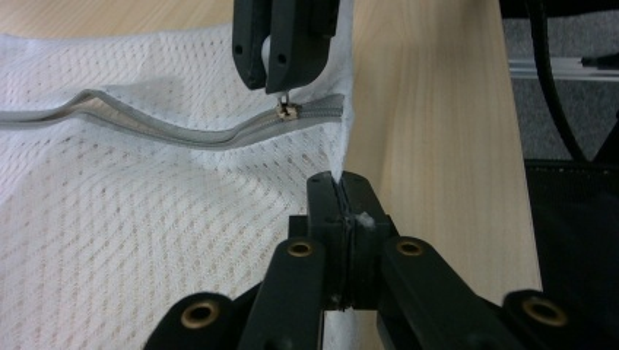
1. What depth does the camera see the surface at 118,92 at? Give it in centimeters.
The depth is 18.8 cm.
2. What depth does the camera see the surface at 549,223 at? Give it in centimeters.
The depth is 17.2 cm.
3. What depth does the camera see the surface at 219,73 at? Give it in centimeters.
The depth is 18.4 cm.
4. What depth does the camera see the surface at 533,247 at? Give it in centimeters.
The depth is 11.3 cm.
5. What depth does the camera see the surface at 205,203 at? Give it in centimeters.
The depth is 13.5 cm.
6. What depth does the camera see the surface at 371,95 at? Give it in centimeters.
The depth is 16.5 cm.
